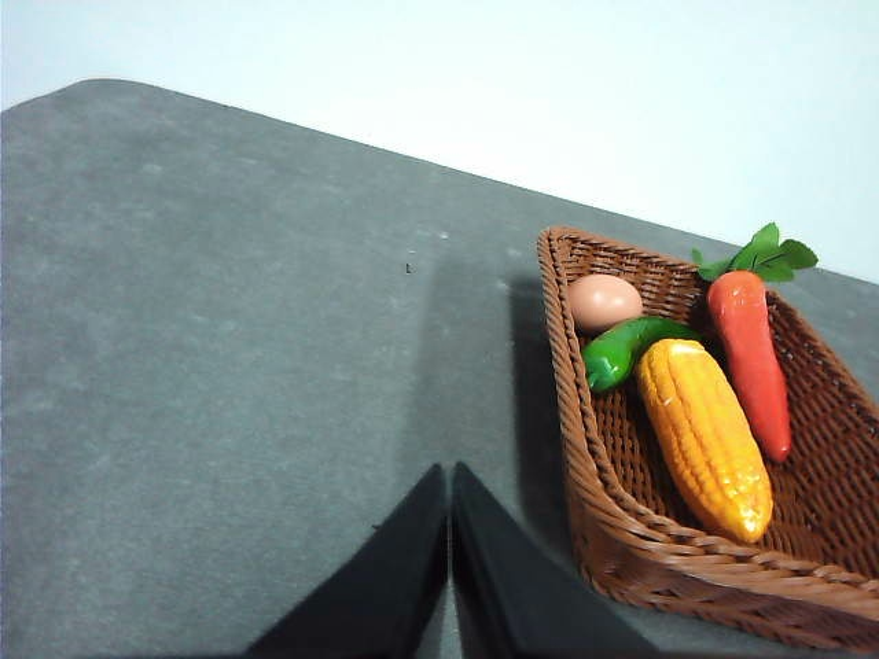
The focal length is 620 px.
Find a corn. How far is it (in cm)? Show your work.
Location: (712, 456)
Opposite edges: (665, 458), (748, 424)
Size in pixels = sqrt((748 - 665)^2 + (458 - 424)^2) = 90 px
Actual size ≈ 4.4 cm
Depth = focal length * actual size / size in pixels = 620 * 4.4 / 90 = 30.3 cm
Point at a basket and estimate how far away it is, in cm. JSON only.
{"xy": [801, 586], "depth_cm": 22.0}
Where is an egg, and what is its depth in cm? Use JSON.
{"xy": [606, 301], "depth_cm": 42.6}
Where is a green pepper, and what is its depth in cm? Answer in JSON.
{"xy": [611, 356], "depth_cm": 36.4}
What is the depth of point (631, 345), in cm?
38.3
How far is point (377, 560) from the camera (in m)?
0.085
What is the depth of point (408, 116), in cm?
68.4
